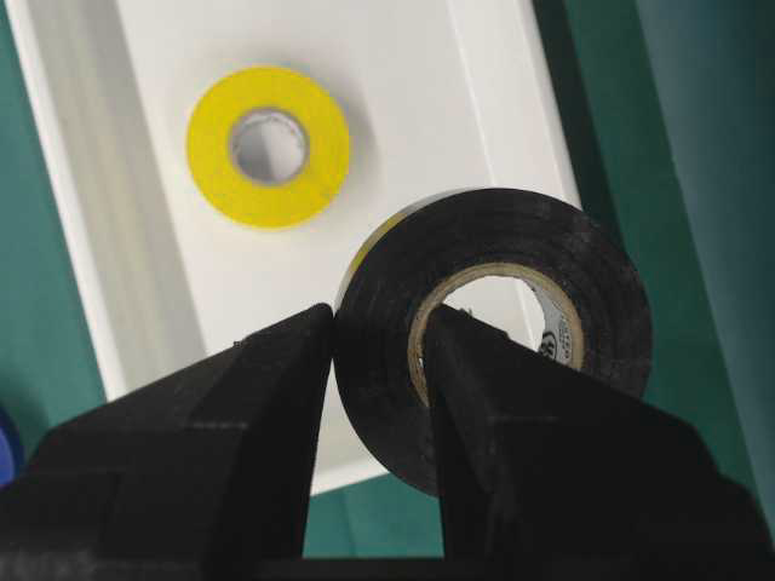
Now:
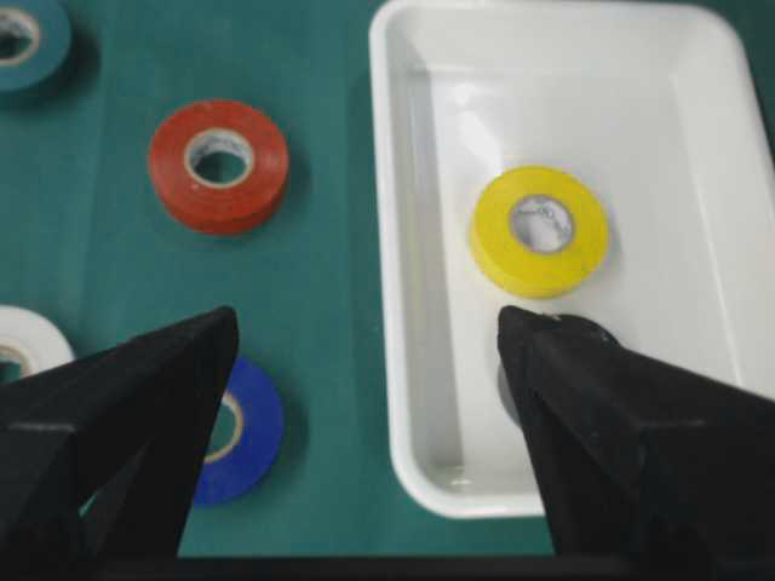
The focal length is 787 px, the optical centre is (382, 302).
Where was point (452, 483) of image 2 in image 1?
hidden
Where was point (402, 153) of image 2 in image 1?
[81, 86]
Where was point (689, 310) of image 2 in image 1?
hidden
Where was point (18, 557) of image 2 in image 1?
on the gripper
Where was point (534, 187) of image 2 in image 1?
[255, 97]
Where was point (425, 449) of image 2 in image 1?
hidden
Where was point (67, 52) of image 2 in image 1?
out of view
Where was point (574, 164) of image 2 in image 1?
[308, 42]
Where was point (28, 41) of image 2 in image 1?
out of view
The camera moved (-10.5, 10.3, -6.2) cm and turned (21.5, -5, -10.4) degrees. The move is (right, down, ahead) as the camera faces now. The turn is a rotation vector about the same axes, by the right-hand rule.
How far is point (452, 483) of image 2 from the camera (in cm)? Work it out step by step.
Match in image 1: hidden, so can't triangulate
Depth by eye ≈ 37.5 cm
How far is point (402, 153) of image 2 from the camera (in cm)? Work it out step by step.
Match in image 1: (81, 86)
Lens distortion: small
Corrected for the turn = (81, 86) rotated by (-21.5, 5, 10.4) degrees = (183, 346)
Shift in x = 183 - 402 = -219 px
Pixels from centre = 183 - 382 = -199 px
Depth = (focal length × move right - pixels from centre × move ahead) / shift = (787 × (-10.5) - (-199) × (-6.2)) / (-219) = (-8263.5 - 1233.8) / (-219) = -9497.3 / (-219) = 43.4 cm
